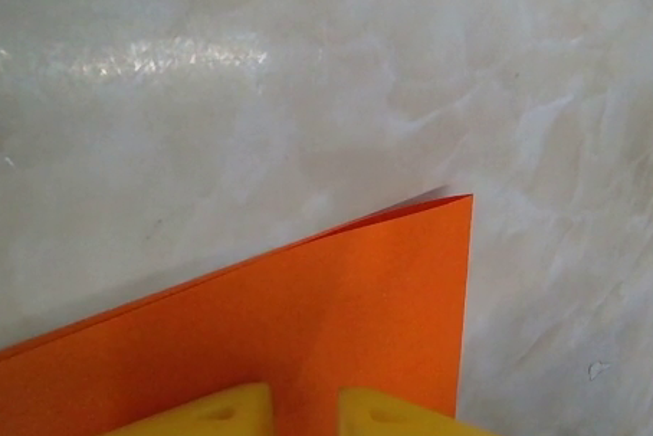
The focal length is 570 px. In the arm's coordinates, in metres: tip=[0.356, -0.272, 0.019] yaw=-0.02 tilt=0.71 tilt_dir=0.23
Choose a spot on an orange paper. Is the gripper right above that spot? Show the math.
Orange paper: at (355, 305)
Going straight down, the gripper lands at: (291, 404)
Offset right in the picture ≈ 0.014 m
Offset up in the picture ≈ 0.014 m
Picture right, in the arm's axes = (cos(yaw), sin(yaw)) = (cos(-0.02), sin(-0.02)) = (1.000, -0.020)
Picture up, in the arm's axes = (-sin(yaw), cos(yaw)) = (0.020, 1.000)
Move = offset right * picture right + offset up * picture up = 0.014 * (1.000, -0.020) + 0.014 * (0.020, 1.000) = (0.014, 0.014) m
Target = tip + move = (0.356, -0.272) + (0.014, 0.014) = (0.370, -0.258) m
Distance to move = sqrt(0.014^2 + 0.014^2) = 0.01980 m
Lined up (within 0.02 m)? 0.01980 < 0.02, so yes
